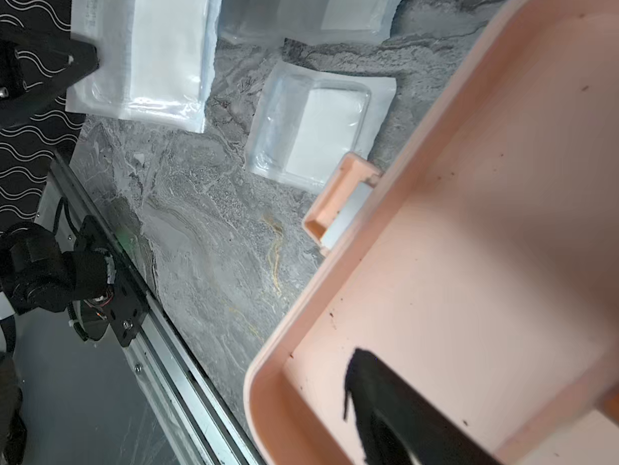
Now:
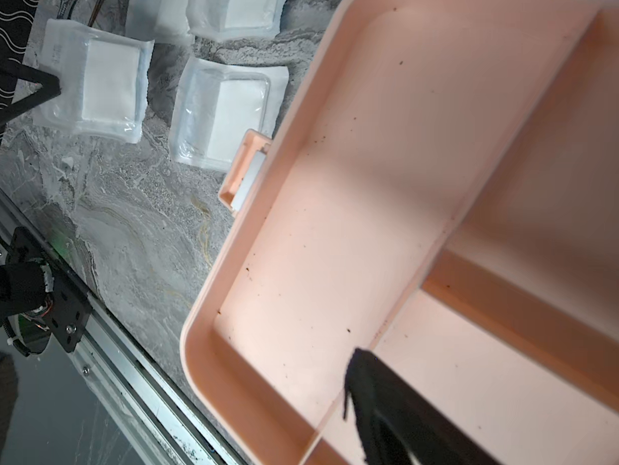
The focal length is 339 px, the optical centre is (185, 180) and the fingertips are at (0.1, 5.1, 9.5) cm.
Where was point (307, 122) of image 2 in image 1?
[431, 154]
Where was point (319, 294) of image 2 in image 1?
[426, 366]
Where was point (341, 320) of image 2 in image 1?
[454, 407]
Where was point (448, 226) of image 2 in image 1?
out of view
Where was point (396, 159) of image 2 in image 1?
[564, 216]
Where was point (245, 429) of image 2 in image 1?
out of view
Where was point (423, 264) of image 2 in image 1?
[600, 368]
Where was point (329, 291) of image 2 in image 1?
[441, 367]
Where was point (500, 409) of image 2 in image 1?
out of view
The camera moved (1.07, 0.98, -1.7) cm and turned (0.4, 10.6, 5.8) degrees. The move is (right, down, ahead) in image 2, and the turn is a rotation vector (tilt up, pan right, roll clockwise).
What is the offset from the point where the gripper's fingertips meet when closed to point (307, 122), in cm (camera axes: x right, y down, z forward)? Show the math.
Same point in image 1: (431, 154)
Lens distortion: small
Corrected for the turn = (431, 154) rotated by (-0.4, -10.6, -5.8) degrees = (342, 140)
Parallax in x = 342 - 307 = 35 px
Pixels from centre = 342 - 185 = 157 px
Depth = (focal length · move right - pixels from centre · move ahead) / parallax = (339 · 1.07 - 157 · (-1.7)) / 35 = (362.73 - (-266.9)) / 35 = 629.63 / 35 = 18.0 cm
Right of the camera ≈ 6.5 cm
Down from the camera ≈ -2.8 cm
From the fingertips = (right, down, depth) - fingertips = (6.5, -2.8, 18.0) - (0.1, 5.1, 9.5) = (6.4, -7.9, 8.5) cm
Between the fingers? no
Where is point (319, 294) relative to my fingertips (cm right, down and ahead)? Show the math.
Same point in image 1: (426, 366)
Lens distortion: small
Corrected for the turn = (426, 366) rotated by (-0.4, -10.6, -5.8) degrees = (357, 329)
Parallax in x = 357 - 319 = 38 px
Pixels from centre = 357 - 185 = 172 px
Depth = (focal length · move right - pixels from centre · move ahead) / parallax = (339 · 1.07 - 172 · (-1.7)) / 38 = (362.73 - (-292.4)) / 38 = 655.13 / 38 = 17.2 cm
Right of the camera ≈ 6.8 cm
Down from the camera ≈ 5.4 cm
From the fingertips = (right, down, depth) - fingertips = (6.8, 5.4, 17.2) - (0.1, 5.1, 9.5) = (6.7, 0.3, 7.7) cm
Between the fingers? no
